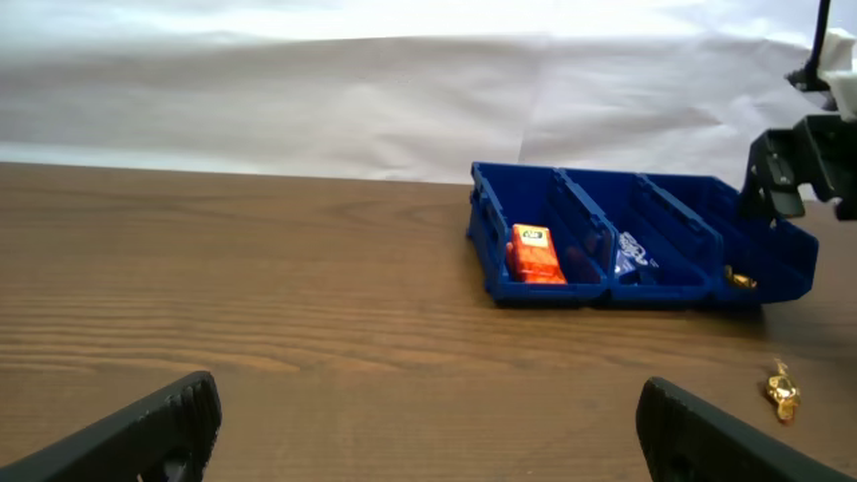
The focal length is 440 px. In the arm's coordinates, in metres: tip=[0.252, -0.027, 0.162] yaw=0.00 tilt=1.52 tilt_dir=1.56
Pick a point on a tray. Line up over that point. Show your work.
Tray: pixel (536, 288)
Spot straight below the gripper: below the picture
Gap right in the picture ≈ 0.101 m
Gap up in the picture ≈ 0.247 m
Picture right, in the arm's axes = (cos(yaw), sin(yaw)) = (cos(0.00), sin(0.00)) = (1.000, 0.000)
Picture up, in the arm's axes = (-sin(yaw), cos(yaw)) = (0.000, 1.000)
Move = gap right × picture right + gap up × picture up = 0.101 × (1.000, 0.000) + 0.247 × (0.000, 1.000) = (0.101, 0.247) m
Goal = tip + move = (0.252, -0.027) + (0.101, 0.247) = (0.353, 0.220) m
Distance to move = √(0.101² + 0.247²) = 0.267 m
Already lined up (within 0.02 m)? 0.267 ≥ 0.02, so no
